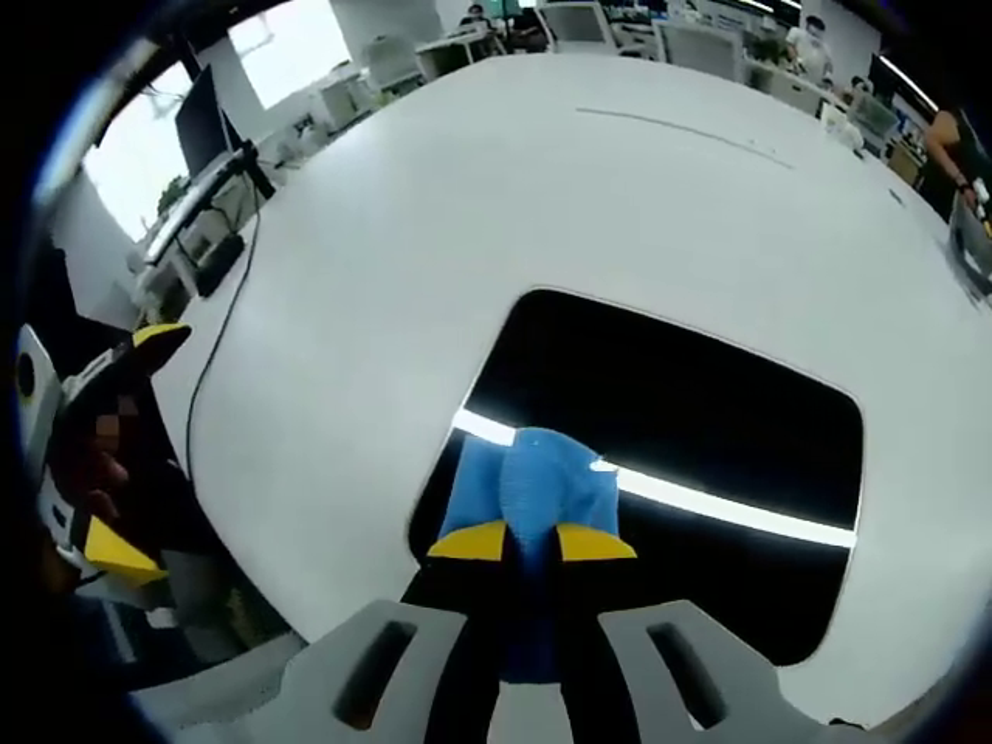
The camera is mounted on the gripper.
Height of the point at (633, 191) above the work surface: 0.0 inches
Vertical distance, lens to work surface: 5.8 inches
